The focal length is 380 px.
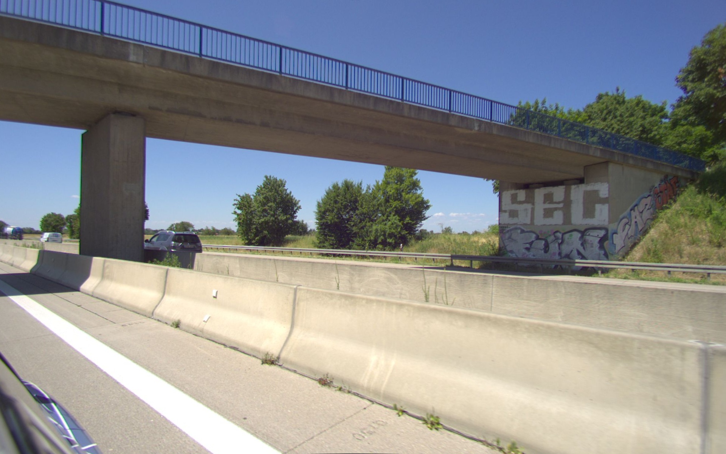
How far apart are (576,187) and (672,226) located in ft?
18.1

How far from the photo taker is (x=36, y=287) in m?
10.3

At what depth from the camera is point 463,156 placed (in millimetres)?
17439

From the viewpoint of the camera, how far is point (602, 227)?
21.2 metres

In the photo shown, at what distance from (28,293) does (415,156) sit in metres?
14.2

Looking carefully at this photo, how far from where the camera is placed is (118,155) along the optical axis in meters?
11.2

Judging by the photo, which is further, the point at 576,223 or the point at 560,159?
the point at 576,223

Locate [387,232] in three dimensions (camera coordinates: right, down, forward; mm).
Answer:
(2583, 589, 31964)

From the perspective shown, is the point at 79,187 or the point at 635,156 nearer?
the point at 79,187

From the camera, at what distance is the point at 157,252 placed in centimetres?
1243

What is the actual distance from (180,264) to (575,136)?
19.2 m

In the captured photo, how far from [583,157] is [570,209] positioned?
3366 mm

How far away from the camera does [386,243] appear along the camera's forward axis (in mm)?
32796

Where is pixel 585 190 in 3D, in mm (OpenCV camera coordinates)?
(13147, -1991, 21743)

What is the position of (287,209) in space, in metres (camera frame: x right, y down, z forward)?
(-8.54, -1.94, 45.82)

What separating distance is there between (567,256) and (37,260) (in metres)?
25.6

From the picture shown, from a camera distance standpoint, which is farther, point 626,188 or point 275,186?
point 275,186

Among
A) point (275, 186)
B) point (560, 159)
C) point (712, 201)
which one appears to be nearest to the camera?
point (560, 159)

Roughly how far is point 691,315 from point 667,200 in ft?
86.2

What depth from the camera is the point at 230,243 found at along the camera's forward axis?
1738 cm

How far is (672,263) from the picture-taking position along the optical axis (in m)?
19.3

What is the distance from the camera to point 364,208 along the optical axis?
110ft

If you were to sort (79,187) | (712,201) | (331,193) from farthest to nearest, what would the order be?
(331,193) > (712,201) > (79,187)
